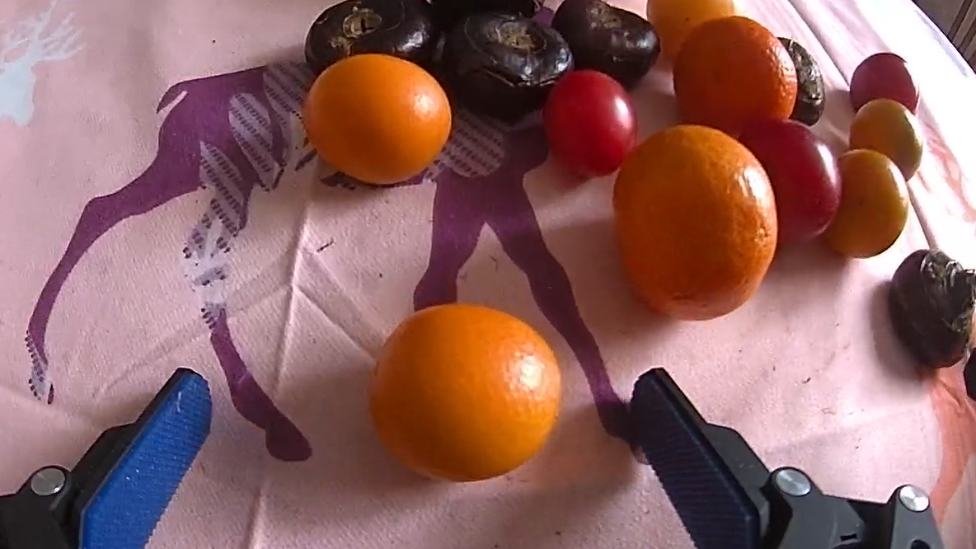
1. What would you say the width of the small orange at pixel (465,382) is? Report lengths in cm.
about 3.5 centimeters
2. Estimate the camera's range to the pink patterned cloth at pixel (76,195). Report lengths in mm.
about 143 millimeters
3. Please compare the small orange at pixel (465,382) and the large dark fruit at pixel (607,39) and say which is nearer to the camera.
the small orange
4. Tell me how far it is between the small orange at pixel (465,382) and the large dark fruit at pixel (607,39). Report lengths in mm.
about 131 millimeters
